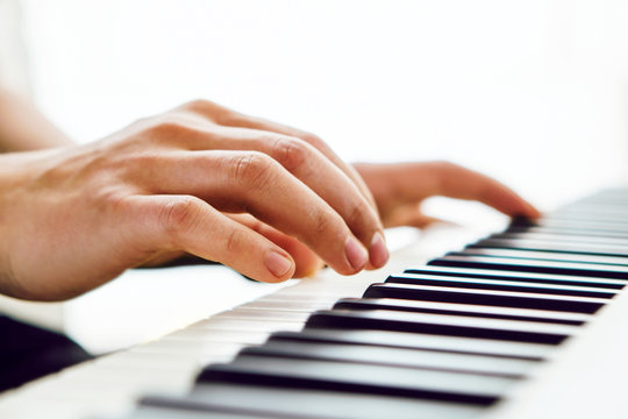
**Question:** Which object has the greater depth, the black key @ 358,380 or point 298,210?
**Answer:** Point 298,210.

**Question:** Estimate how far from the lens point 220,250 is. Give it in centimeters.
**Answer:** 39.9 centimeters.

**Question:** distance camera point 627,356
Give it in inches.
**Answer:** 13.0 inches.

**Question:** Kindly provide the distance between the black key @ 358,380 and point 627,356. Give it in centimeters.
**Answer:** 8.7 centimeters.

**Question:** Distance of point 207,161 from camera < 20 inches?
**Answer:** Yes.

